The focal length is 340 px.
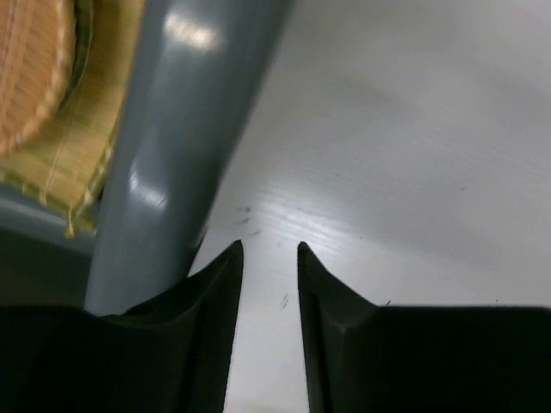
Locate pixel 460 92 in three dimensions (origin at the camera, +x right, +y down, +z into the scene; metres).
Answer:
(0.113, -0.071, 0.214)

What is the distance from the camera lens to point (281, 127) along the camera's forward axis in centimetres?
22.6

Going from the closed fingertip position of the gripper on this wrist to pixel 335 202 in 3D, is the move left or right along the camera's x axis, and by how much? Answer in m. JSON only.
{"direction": "right", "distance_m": 0.045}

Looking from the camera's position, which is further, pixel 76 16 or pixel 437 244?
pixel 437 244

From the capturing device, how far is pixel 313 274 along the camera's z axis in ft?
0.339

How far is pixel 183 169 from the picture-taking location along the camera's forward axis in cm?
11.2

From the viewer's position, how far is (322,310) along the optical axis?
7.6 centimetres

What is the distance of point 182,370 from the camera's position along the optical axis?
0.213ft

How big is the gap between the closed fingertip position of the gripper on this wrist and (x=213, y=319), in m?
0.060

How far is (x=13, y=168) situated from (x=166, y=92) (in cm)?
17.3

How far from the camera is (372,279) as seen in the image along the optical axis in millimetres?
287

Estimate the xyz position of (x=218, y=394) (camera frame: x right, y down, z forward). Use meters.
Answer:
(-0.019, 0.056, 0.099)

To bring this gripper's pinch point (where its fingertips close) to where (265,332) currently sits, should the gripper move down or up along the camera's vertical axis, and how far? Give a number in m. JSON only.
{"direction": "down", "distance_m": 0.103}

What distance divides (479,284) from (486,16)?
0.209 m

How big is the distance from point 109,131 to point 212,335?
0.523 feet

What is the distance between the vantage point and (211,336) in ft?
0.294

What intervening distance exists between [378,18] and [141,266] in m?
0.184

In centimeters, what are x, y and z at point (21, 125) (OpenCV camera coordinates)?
(-14.5, -4.4, 18.5)

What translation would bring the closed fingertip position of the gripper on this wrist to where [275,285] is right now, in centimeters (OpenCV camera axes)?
(-0.1, 5.1, 14.2)

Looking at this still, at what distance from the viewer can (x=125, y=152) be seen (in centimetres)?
11.0

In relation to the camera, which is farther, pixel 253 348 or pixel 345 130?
pixel 253 348

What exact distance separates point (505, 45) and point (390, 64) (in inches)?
2.70

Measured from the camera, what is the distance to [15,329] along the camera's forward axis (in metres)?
0.033

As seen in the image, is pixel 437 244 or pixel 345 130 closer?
pixel 345 130

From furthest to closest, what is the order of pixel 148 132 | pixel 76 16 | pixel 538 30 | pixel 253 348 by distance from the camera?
pixel 253 348
pixel 538 30
pixel 76 16
pixel 148 132

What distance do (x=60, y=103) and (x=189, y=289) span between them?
155mm

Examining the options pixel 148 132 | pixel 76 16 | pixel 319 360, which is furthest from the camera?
pixel 76 16
